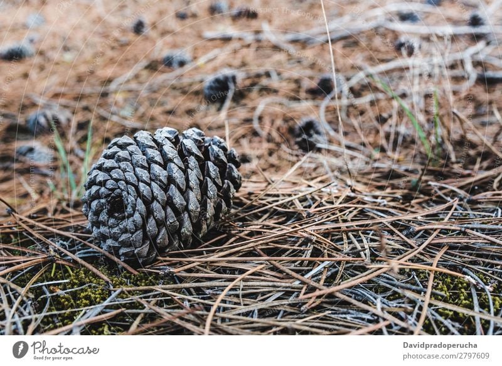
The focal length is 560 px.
Checking point (478,19) against the green grass blade at pixel (409,115), the farther from the camera turns out to be point (478,19).
The 3D distance between the green grass blade at pixel (409,115) and point (318,211) comes to 12.0 cm.
The distance from the camera to point (80,81) comes out to 57.4 cm.
Looking at point (149,100) and point (318,211), what sits nearer the lens is point (318,211).
The Euclidean distance from point (80,81) to point (478,19) measures 42.2 cm.
